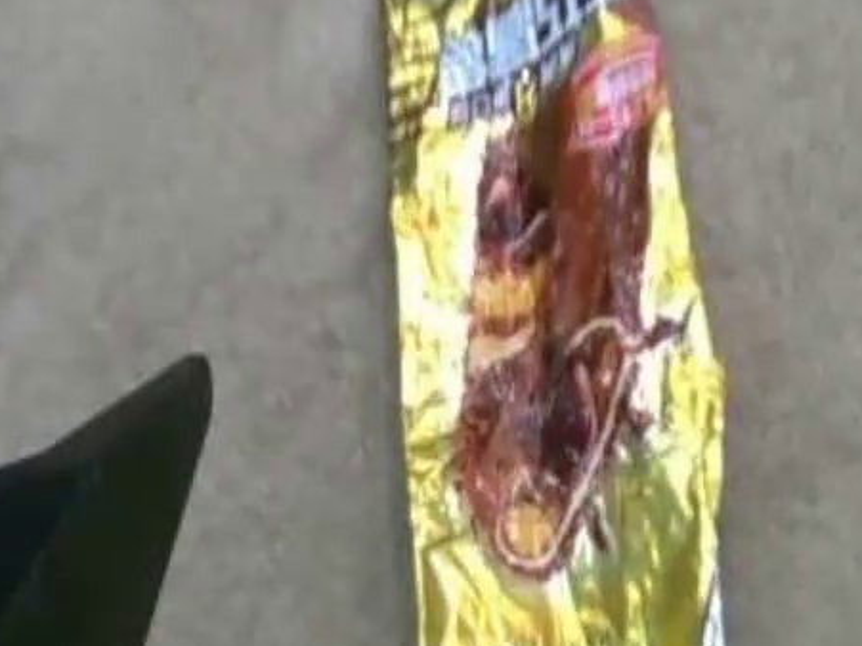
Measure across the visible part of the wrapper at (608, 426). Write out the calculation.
Physical span: about 6.9 cm
Endpoints: (400, 437), (723, 420)
Span in the image = sqrt((723 - 400)^2 + (437 - 420)^2) = 323 px
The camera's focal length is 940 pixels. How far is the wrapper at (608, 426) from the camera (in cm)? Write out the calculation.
Distance from the camera = focal length * physical span / span in the image = 940 * 6.9 / 323 = 20.1 cm
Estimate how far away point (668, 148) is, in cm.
22.2
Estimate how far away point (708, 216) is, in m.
0.229
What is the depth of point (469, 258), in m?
0.222
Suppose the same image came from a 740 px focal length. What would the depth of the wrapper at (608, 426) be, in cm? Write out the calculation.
Distance from the camera = focal length * physical span / span in the image = 740 * 6.9 / 323 = 15.8 cm
